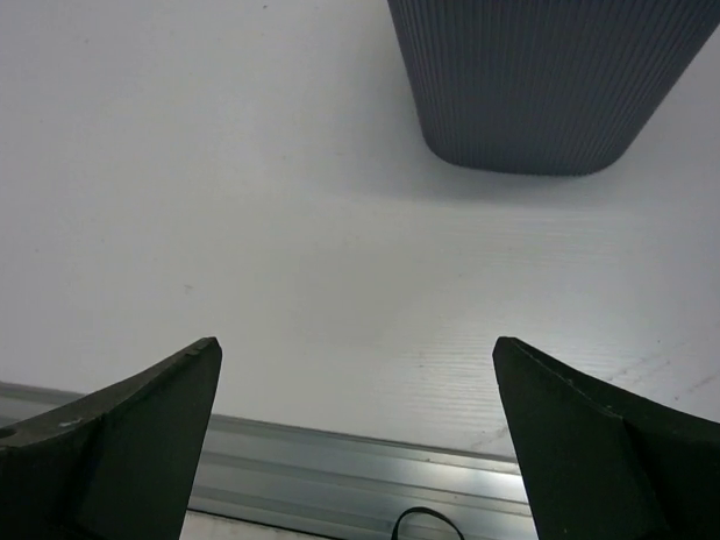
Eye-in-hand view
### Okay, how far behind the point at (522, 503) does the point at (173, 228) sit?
15.1 cm

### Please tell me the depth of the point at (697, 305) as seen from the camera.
35.5 cm

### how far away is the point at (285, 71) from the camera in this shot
52.8 cm

